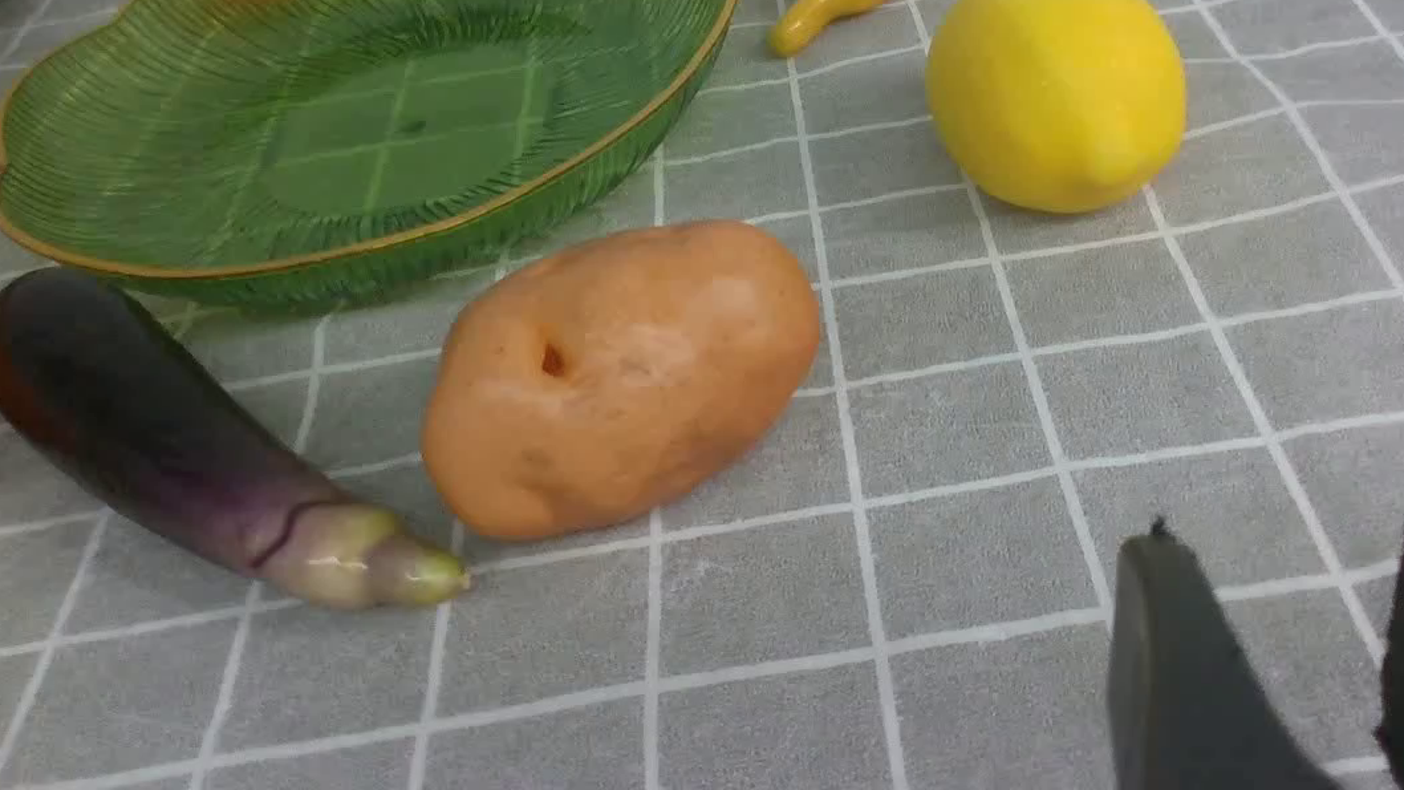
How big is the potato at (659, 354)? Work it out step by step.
Physical size ≈ 9.1 cm
Edges: (426, 466), (808, 283)
Size in the image = sqrt((808 - 426)^2 + (466 - 283)^2) = 424 px
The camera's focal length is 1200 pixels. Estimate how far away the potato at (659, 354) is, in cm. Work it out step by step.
Distance from the camera = focal length * physical size / size in the image = 1200 * 9.1 / 424 = 25.8 cm
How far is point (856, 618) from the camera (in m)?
0.256
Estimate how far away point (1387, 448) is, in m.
0.268
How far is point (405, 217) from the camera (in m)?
0.386
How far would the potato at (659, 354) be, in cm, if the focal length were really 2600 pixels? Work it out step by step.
Distance from the camera = focal length * physical size / size in the image = 2600 * 9.1 / 424 = 55.8 cm
